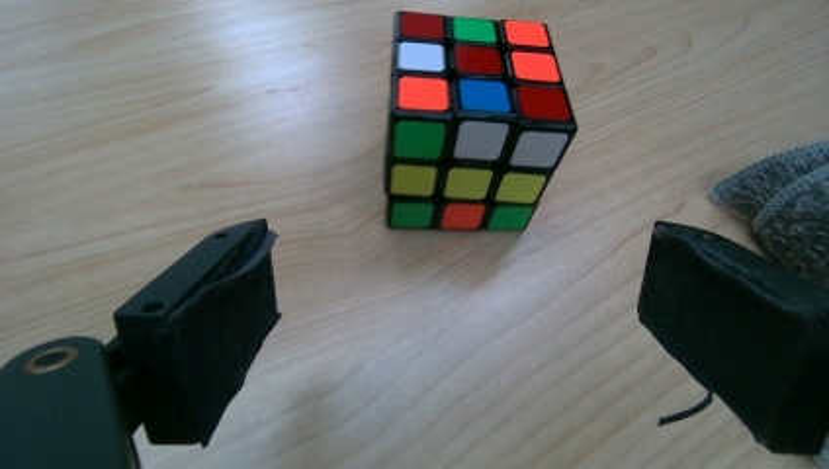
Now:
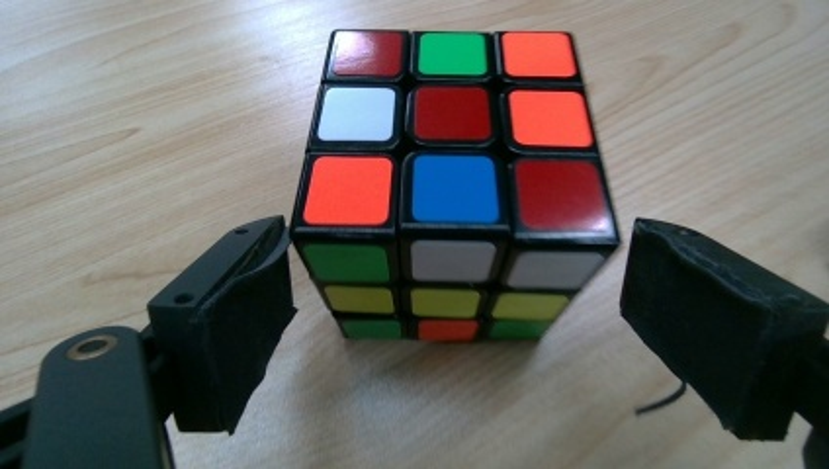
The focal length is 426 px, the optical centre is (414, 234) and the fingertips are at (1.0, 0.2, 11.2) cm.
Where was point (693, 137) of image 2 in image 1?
[623, 117]
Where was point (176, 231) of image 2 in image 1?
[252, 157]
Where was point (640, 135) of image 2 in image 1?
[587, 113]
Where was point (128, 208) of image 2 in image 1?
[211, 140]
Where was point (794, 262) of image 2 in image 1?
[687, 195]
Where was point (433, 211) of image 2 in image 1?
[471, 108]
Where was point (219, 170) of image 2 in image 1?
[280, 119]
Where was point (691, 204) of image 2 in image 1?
[621, 158]
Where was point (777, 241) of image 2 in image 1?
[677, 181]
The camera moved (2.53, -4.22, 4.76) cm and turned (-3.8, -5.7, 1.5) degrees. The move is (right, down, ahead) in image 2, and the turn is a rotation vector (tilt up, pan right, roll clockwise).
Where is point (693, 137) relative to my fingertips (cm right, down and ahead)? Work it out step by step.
In image 1: (623, 117)
Lens distortion: small
With the camera's turn undone = (623, 117) rotated by (3.8, 5.7, -1.5) degrees = (680, 72)
Shift in y = 72 - 137 = -65 px
Pixels from centre = 72 - 234 = -162 px
Depth = (focal length × move down - pixels from centre × move ahead) / shift = (426 × (-4.22) - (-162) × 4.76) / (-65) = (-1797.72 - (-771.12)) / (-65) = -1026.6 / (-65) = 15.8 cm
Right of the camera ≈ 10.5 cm
Down from the camera ≈ -3.6 cm
Offset = (right, down, depth) - fingertips = (10.5, -3.6, 15.8) - (1.0, 0.2, 11.2) = (9.5, -3.8, 4.6) cm
Between the fingers? no
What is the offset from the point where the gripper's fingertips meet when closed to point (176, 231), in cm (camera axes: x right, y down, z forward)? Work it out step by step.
In image 1: (252, 157)
Lens distortion: small
With the camera's turn undone = (252, 157) rotated by (3.8, 5.7, -1.5) degrees = (295, 134)
Shift in x = 295 - 176 = 119 px
Pixels from centre = 295 - 414 = -119 px
Depth = (focal length × move right - pixels from centre × move ahead) / shift = (426 × 2.53 - (-119) × 4.76) / 119 = (1077.78 - (-566.44)) / 119 = 1644.22 / 119 = 13.8 cm
Right of the camera = (x - centre x) × depth / focal length = (176 - 414) × 13.8 / 426 = -7.7 cm
Down from the camera = (y - centre y) × depth / focal length = (231 - 234) × 13.8 / 426 = -0.1 cm
Offset = (right, down, depth) - fingertips = (-7.7, -0.1, 13.8) - (1.0, 0.2, 11.2) = (-8.7, -0.3, 2.6) cm
Between the fingers? no
